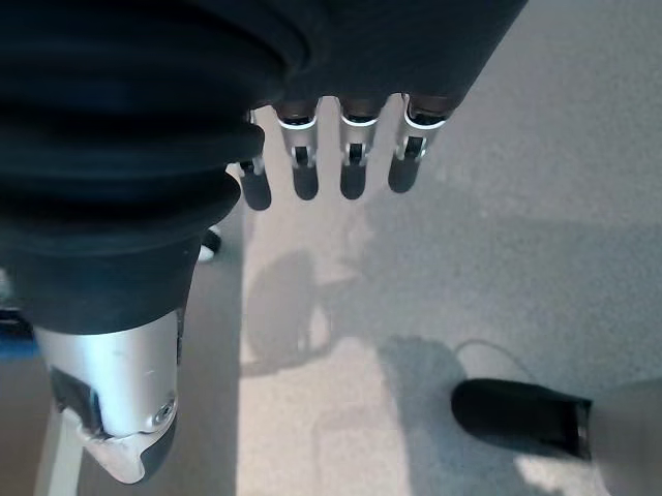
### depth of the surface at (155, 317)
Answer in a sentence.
The range from the camera to the surface at (155, 317) is 3.3 inches.

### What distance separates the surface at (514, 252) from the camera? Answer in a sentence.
The surface at (514, 252) sits 16.8 inches from the camera.

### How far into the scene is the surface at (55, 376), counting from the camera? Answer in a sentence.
The distance between the lens and the surface at (55, 376) is 3.2 inches.

